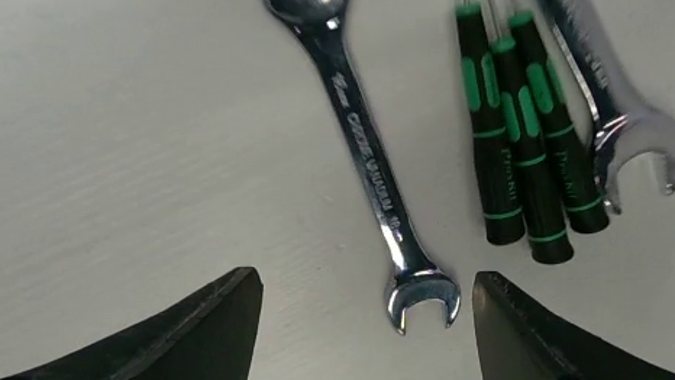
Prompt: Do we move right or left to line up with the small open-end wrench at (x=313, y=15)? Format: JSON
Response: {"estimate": "left"}

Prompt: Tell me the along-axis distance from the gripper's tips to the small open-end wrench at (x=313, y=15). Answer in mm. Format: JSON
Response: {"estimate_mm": 105}

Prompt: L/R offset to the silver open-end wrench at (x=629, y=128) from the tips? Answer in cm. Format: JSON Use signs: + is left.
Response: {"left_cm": -11}

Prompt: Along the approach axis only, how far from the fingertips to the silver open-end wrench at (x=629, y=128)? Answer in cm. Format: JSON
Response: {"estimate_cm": 10}

